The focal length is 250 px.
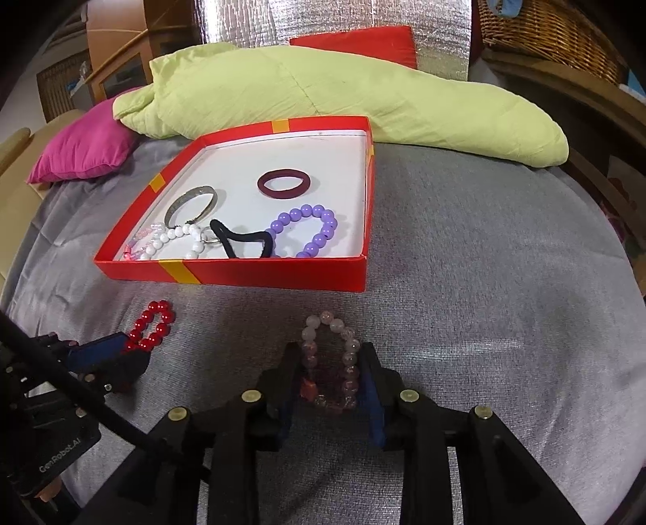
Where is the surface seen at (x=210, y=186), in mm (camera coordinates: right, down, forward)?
(-125, -105, 230)

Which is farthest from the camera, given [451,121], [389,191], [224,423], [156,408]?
[451,121]

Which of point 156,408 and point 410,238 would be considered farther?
point 410,238

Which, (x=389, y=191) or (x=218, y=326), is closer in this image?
(x=218, y=326)

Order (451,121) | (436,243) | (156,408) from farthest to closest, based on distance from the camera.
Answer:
(451,121) > (436,243) > (156,408)

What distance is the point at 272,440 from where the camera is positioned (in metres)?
0.06

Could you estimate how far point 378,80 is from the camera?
0.25 meters

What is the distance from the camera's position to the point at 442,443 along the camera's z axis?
0.173ft

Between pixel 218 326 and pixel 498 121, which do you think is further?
pixel 498 121

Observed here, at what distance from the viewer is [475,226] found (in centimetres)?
18.5

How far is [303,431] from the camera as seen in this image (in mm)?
106

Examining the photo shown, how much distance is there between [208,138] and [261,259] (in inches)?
12.77

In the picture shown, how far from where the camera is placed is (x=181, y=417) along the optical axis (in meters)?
0.06

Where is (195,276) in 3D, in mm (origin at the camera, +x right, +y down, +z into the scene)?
(-93, -5, 159)

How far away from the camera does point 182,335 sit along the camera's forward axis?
142 millimetres

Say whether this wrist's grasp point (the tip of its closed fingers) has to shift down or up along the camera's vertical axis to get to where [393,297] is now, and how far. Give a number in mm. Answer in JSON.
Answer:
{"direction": "up", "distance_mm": 28}

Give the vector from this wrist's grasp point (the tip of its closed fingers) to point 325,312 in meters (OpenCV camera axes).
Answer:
(-0.002, -0.020, 0.014)

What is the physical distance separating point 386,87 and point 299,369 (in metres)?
0.34

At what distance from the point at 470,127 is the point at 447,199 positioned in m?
0.15

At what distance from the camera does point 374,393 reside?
0.260ft

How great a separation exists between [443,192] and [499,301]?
129mm

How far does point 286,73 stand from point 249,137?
11.5 centimetres

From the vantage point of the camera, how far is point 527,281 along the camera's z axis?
0.485 feet

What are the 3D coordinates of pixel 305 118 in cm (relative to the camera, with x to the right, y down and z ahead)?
(-3.0, -23.2, 29.0)

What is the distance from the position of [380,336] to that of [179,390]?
0.404ft

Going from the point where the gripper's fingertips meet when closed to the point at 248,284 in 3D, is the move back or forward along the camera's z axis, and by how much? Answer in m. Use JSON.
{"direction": "forward", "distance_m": 0.030}

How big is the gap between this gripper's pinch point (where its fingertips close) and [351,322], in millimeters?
23
